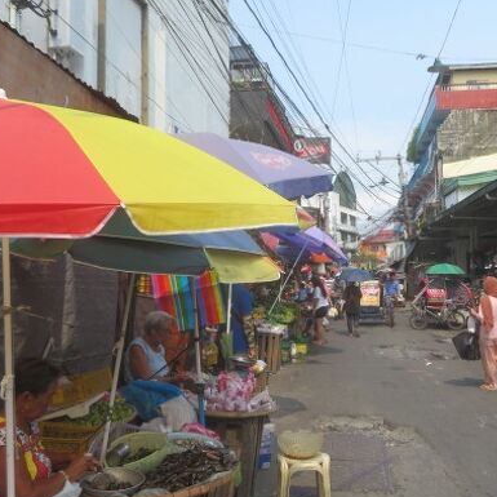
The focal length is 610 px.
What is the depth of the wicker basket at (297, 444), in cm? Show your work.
Edge pixels: (277, 444), (322, 444)
Actual size ≈ 31.5 cm
Apparent size = 322 - 277 = 45 px
Depth = focal length · actual size / apparent size = 610 · 31.5 / 45 = 427.0 cm
